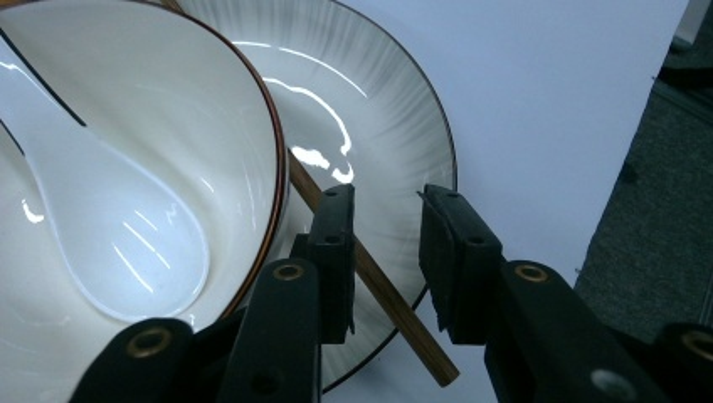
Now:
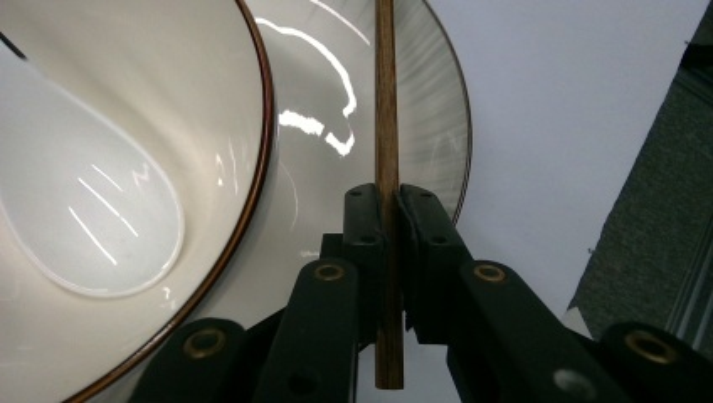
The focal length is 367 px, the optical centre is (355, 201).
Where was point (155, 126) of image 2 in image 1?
[183, 173]
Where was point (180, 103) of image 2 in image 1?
[205, 153]
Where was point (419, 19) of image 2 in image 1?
[407, 73]
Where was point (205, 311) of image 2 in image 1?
hidden
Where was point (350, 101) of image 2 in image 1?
[346, 141]
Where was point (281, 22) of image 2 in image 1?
[291, 82]
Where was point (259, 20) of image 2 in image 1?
[271, 80]
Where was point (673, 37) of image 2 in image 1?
[640, 74]
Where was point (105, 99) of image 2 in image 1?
[141, 152]
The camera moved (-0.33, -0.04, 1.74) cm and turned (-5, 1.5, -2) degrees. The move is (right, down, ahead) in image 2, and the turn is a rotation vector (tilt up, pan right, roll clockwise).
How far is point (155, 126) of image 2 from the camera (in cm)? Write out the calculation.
In image 1: (183, 173)
Lens distortion: small
Without the rotation = (183, 173) rotated by (5, -1.5, 2) degrees = (171, 134)
Disparity in x = 171 - 155 = 16 px
Pixels from centre = 171 - 355 = -184 px
Depth = (focal length * move right - pixels from centre * move ahead) / disparity = (367 * (-0.33) - (-184) * 1.74) / 16 = (-121.11 - (-320.16)) / 16 = 199.05 / 16 = 12.4 cm
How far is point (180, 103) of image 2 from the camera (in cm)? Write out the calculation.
In image 1: (205, 153)
Lens distortion: small
Without the rotation = (205, 153) rotated by (5, -1.5, 2) degrees = (194, 114)
Disparity in x = 194 - 180 = 14 px
Pixels from centre = 194 - 355 = -161 px
Depth = (focal length * move right - pixels from centre * move ahead) / disparity = (367 * (-0.33) - (-161) * 1.74) / 14 = (-121.11 - (-280.14)) / 14 = 159.03 / 14 = 11.4 cm
